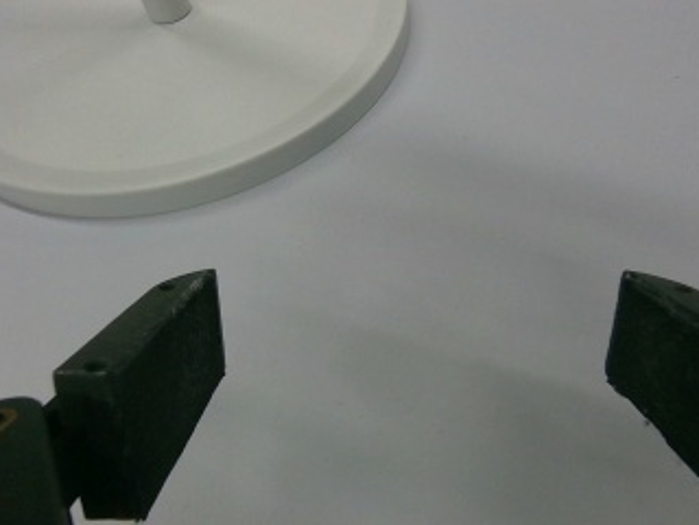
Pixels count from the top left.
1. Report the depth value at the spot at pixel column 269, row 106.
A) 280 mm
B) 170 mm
B
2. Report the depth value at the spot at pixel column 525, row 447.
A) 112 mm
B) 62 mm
A
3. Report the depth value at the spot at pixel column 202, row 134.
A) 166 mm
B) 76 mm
A
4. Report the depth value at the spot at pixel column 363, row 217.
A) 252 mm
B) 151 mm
B
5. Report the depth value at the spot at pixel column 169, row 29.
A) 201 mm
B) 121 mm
A
